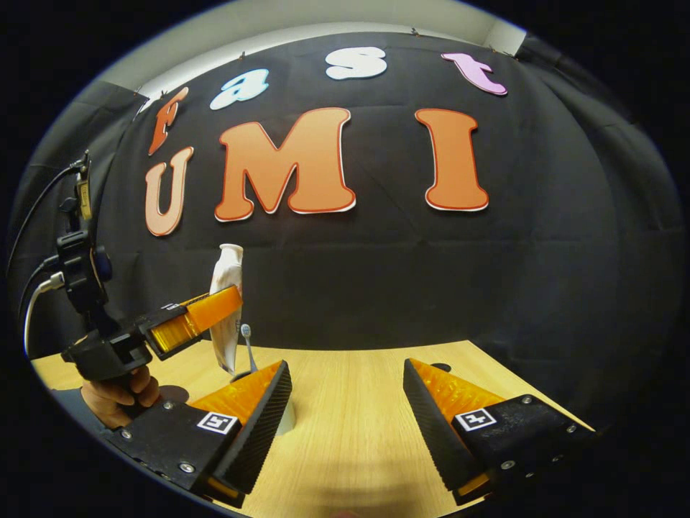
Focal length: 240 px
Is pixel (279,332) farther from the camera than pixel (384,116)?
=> Yes.
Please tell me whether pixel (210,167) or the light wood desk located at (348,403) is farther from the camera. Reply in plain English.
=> Looks like pixel (210,167).
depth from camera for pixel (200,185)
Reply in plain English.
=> It's roughly 541 millimetres from the lens.
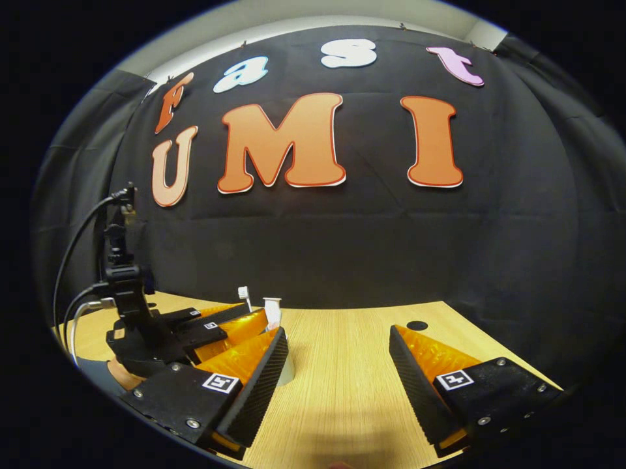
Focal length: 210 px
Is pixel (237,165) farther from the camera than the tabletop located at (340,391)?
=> Yes.
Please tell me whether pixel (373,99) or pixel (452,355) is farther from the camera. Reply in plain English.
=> Looks like pixel (373,99).
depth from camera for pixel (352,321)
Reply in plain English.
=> It's roughly 491 millimetres from the lens.
